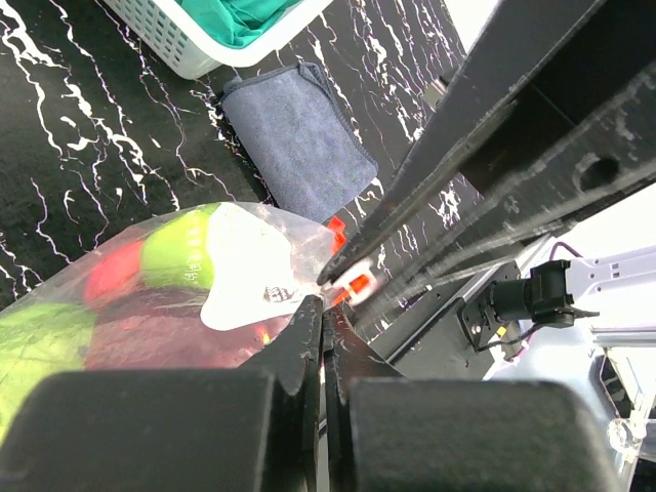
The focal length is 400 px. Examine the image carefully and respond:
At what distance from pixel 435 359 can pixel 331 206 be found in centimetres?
25.8

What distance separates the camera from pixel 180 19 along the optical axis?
0.29 m

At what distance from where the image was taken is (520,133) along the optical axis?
12.5 cm

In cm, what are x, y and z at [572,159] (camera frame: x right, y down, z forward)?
(6.1, -2.3, 9.9)

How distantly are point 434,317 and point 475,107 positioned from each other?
49.6 cm

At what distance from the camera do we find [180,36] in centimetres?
32.5

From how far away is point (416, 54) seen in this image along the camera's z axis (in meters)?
0.66

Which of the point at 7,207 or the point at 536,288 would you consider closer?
the point at 7,207

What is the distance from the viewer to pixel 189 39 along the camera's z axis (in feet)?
1.06

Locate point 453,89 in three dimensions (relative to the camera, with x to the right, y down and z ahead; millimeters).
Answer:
(34, -43, 107)

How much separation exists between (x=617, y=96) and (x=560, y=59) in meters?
0.02

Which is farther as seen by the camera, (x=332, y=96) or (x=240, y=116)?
(x=332, y=96)

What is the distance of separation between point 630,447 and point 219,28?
3.518 feet

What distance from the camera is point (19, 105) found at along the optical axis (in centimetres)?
31.1

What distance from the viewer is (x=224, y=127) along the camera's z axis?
41.8 cm

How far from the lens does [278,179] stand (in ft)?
1.38

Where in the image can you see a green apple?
(176, 256)

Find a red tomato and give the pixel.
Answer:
(111, 276)

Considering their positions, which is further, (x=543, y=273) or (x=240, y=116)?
(x=543, y=273)
